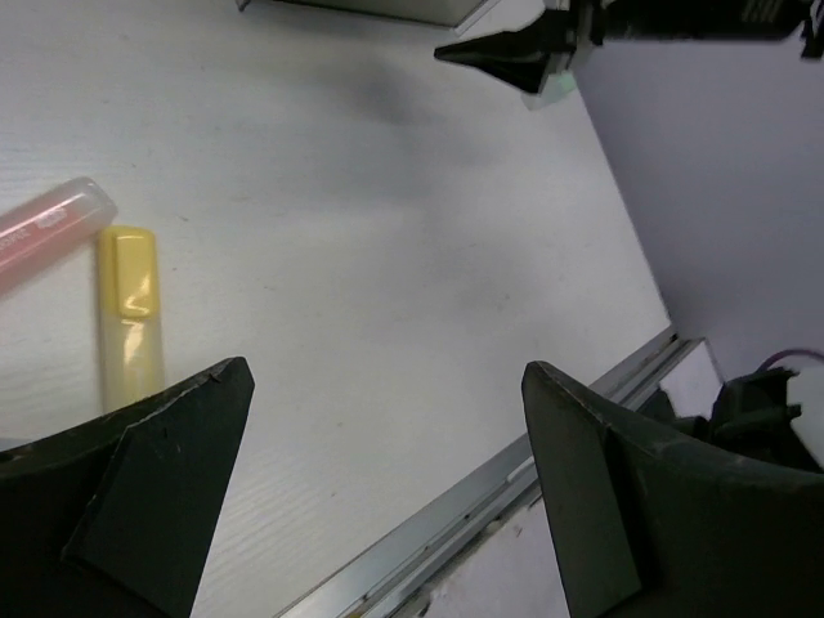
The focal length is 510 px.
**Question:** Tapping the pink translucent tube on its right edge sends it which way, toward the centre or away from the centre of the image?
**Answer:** away from the centre

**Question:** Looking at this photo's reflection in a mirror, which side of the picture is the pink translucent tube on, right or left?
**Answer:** right

